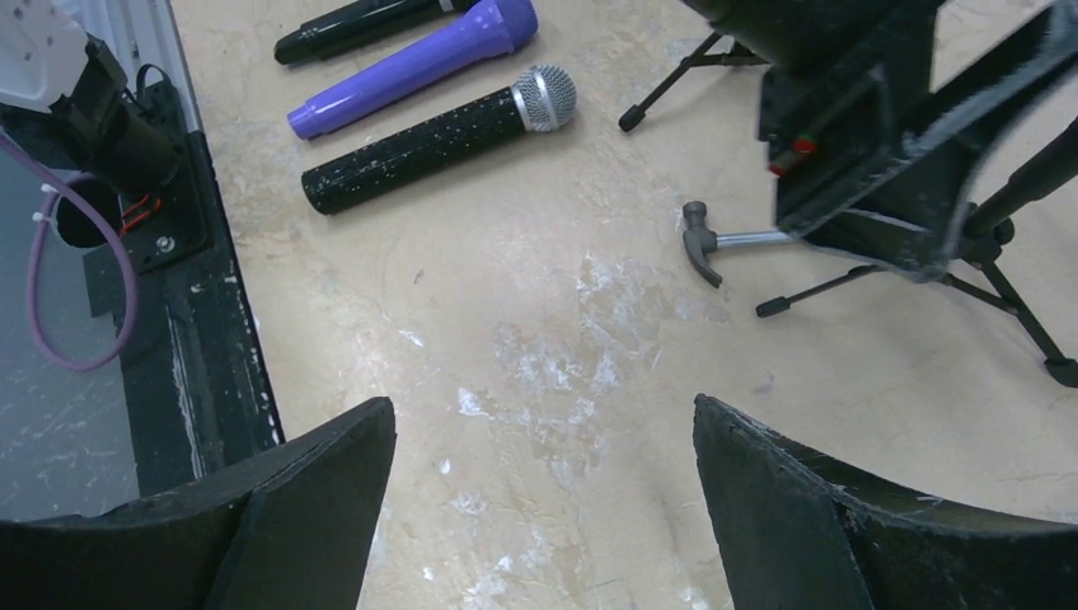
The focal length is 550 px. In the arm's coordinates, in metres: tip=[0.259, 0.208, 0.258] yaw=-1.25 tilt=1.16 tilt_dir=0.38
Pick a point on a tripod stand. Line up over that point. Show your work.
Tripod stand: pixel (1049, 170)
Going straight down, the gripper lands at: (595, 470)
Error right in the image ≈ 0.224 m
Error up in the image ≈ 0.123 m
Image right, in the arm's axes = (cos(yaw), sin(yaw)) = (cos(-1.25), sin(-1.25)) = (0.315, -0.949)
Image up, in the arm's axes = (-sin(yaw), cos(yaw)) = (0.949, 0.315)
Move = error right * image right + error up * image up = 0.224 * (0.315, -0.949) + 0.123 * (0.949, 0.315) = (0.187, -0.174) m
New position = tip + move = (0.259, 0.208) + (0.187, -0.174) = (0.446, 0.034) m
Distance to move = sqrt(0.187^2 + (-0.174)^2) = 0.255 m
Already lined up (within 0.02 m)? 0.255 >= 0.02, so no
